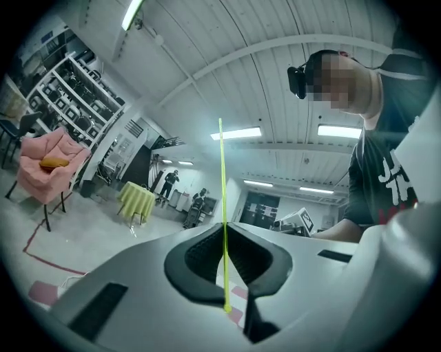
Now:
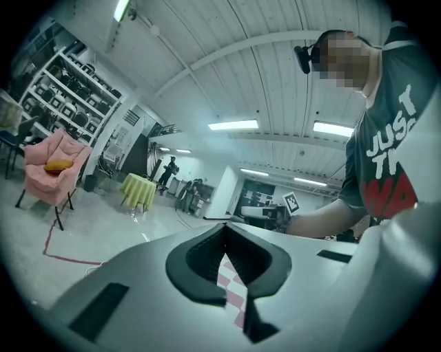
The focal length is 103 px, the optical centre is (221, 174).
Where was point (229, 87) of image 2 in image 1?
[231, 96]
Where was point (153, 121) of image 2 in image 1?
[156, 134]
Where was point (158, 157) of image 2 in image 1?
[160, 169]
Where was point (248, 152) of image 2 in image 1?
[251, 163]
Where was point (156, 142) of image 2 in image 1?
[159, 154]
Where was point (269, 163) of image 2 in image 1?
[273, 173]
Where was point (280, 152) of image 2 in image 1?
[283, 162]
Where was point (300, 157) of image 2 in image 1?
[305, 165]
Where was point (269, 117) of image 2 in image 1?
[272, 125]
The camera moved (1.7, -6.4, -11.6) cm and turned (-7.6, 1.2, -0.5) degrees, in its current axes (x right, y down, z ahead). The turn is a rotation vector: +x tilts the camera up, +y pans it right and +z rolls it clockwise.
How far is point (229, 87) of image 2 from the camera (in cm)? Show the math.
Same point in image 1: (231, 96)
Lens distortion: too large to triangulate
Depth ≈ 159.4 cm
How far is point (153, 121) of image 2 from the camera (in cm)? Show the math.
Same point in image 1: (156, 134)
Lens distortion: too large to triangulate
Depth ≈ 791.7 cm
